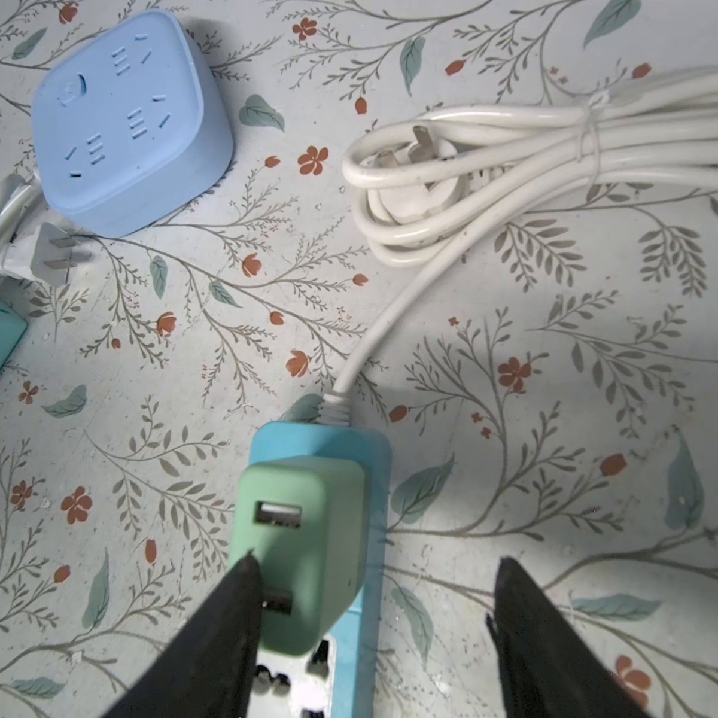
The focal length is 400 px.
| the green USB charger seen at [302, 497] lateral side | Left. |
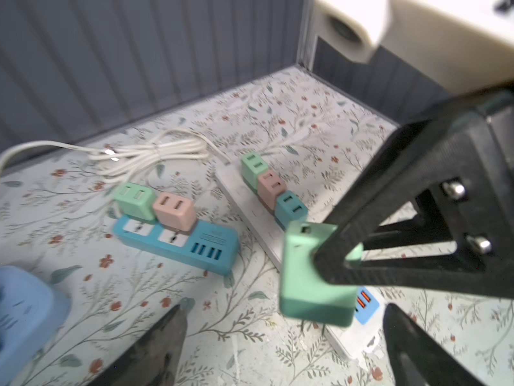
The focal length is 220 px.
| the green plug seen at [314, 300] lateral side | Right. |
